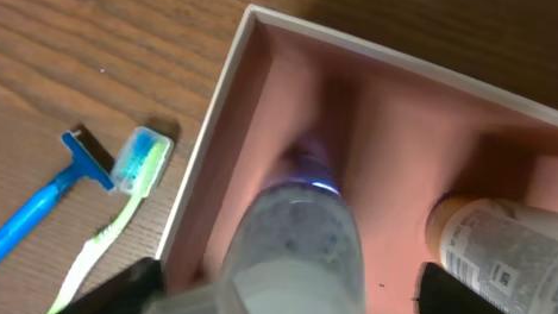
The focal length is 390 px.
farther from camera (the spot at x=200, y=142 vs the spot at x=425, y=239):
spot at x=425, y=239
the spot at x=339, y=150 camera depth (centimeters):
21.7
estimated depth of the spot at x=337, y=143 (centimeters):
21.6
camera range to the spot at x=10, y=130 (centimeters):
22.8
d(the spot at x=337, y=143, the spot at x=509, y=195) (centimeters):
10.0
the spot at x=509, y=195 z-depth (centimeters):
21.2
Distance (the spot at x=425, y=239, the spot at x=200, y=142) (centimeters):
14.7
